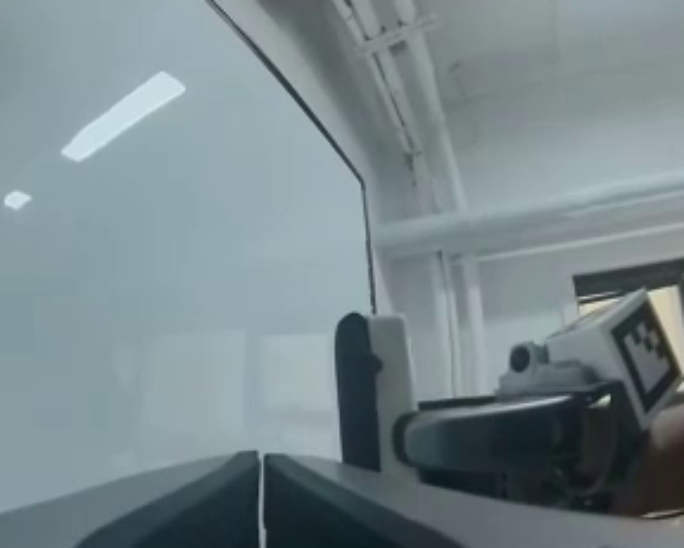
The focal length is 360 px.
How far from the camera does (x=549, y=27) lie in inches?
83.28

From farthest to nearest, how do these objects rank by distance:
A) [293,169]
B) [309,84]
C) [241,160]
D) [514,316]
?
[514,316], [309,84], [293,169], [241,160]

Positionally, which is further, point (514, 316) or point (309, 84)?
point (514, 316)

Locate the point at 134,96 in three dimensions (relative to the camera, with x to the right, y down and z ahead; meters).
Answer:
(-0.173, -0.158, 0.256)

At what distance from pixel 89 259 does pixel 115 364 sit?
0.076 meters

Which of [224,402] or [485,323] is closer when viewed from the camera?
[224,402]

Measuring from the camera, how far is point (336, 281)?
25.06 inches

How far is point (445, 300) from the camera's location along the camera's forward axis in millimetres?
2281

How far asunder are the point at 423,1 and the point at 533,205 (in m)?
1.381

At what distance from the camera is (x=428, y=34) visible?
220.7cm

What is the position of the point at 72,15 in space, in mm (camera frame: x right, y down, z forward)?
(-204, -214, 198)

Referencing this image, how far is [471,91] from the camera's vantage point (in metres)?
2.608

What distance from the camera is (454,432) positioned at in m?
0.150

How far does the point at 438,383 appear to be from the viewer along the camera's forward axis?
2193 mm

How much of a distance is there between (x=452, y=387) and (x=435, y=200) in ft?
3.960

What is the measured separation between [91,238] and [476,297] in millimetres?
2272

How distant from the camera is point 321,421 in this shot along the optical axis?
0.509 meters

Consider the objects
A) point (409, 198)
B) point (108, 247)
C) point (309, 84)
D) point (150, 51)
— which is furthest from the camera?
point (409, 198)

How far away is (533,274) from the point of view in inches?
91.42

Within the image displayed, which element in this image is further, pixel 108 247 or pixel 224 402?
pixel 224 402

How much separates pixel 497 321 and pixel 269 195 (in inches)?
85.83

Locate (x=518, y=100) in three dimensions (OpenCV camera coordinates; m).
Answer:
(1.349, -1.262, 2.490)
